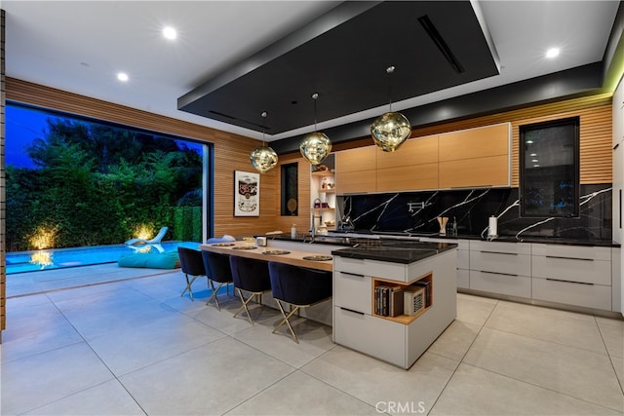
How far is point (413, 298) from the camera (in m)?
2.311
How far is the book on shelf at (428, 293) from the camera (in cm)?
254.1
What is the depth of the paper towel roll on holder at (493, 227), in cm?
420.3
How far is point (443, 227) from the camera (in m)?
4.715
